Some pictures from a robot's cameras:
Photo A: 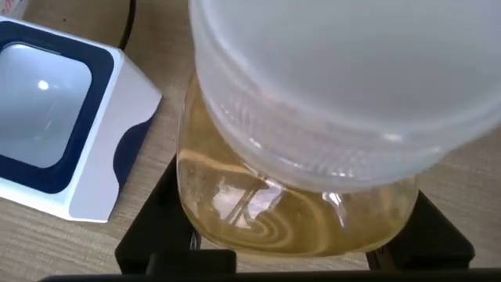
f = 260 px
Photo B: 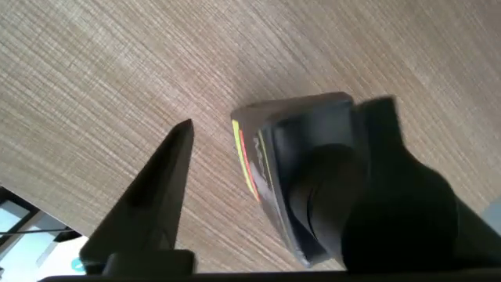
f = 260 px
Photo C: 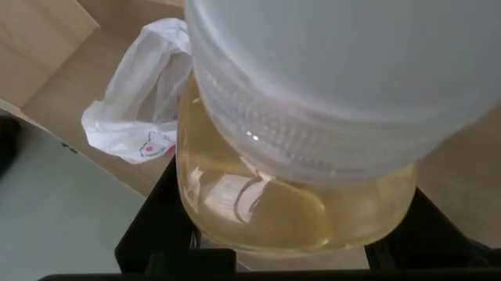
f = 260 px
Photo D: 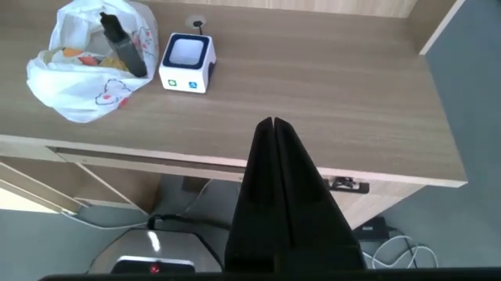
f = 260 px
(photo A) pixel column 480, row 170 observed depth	19.6 centimeters.
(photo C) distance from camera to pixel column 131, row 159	50.9 centimeters.
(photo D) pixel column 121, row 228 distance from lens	107.8 centimeters.
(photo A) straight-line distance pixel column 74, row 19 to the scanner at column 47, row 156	15.9 centimeters.
